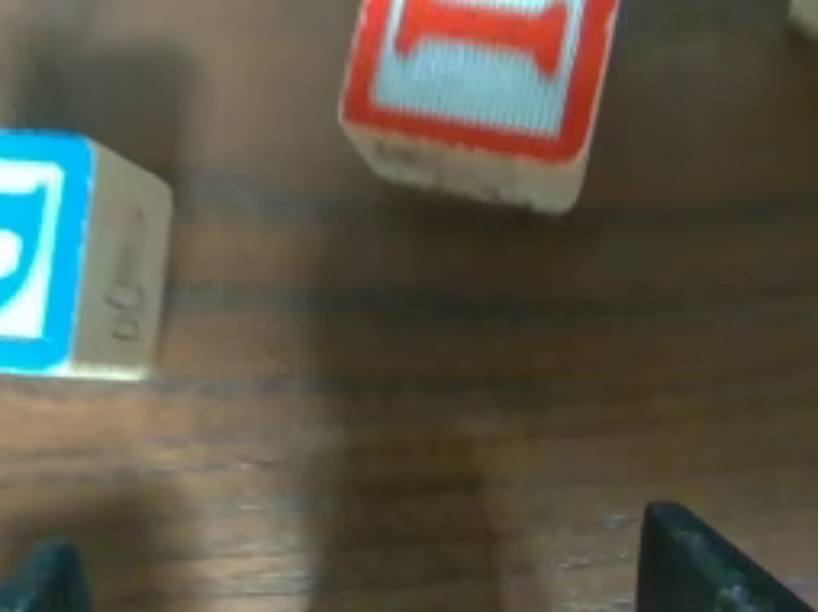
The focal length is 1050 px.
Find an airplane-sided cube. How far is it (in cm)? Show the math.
Location: (478, 72)
Edges: (359, 23), (602, 72)
Span in the image = √((602 - 359)² + (72 - 23)²) = 248 px
Real span ≈ 2.9 cm
Distance from the camera = focal length · real span / span in the image = 1050 · 2.9 / 248 = 12.3 cm
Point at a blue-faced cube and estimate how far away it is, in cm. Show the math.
Location: (17, 227)
Edges: (4, 372), (23, 134)
Span in the image = √((23 - 4)² + (372 - 134)²) = 239 px
Real span ≈ 3.0 cm
Distance from the camera = focal length · real span / span in the image = 1050 · 3.0 / 239 = 13.2 cm
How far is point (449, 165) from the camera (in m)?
0.132
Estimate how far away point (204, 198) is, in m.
0.159
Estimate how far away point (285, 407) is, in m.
0.152
